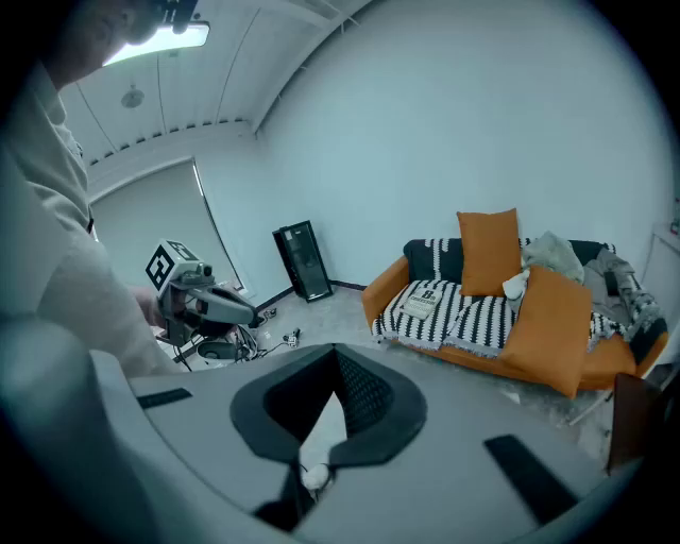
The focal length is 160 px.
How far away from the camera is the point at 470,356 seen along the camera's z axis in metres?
0.59

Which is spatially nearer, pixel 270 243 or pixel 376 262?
pixel 376 262

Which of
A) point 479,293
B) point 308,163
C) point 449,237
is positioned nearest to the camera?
point 479,293

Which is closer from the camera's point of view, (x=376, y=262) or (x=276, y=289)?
(x=376, y=262)

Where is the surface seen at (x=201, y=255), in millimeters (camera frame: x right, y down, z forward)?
(-1909, -178, 1800)

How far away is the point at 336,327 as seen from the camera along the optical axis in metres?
1.55

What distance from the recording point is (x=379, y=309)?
1.02m

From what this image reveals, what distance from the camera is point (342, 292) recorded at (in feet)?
7.00

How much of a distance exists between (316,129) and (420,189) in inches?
52.07

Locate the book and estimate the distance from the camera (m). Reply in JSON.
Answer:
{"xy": [423, 303], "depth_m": 0.885}

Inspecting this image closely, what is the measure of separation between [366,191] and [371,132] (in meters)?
0.53

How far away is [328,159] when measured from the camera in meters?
1.52

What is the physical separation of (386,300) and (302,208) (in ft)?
5.74

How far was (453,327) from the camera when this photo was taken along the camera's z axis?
696mm

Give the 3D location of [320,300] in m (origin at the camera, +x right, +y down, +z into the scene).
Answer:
(-0.270, 0.424, 2.116)

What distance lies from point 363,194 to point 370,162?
0.998ft

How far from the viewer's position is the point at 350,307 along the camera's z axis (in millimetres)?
1785

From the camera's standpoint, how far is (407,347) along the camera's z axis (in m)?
1.10
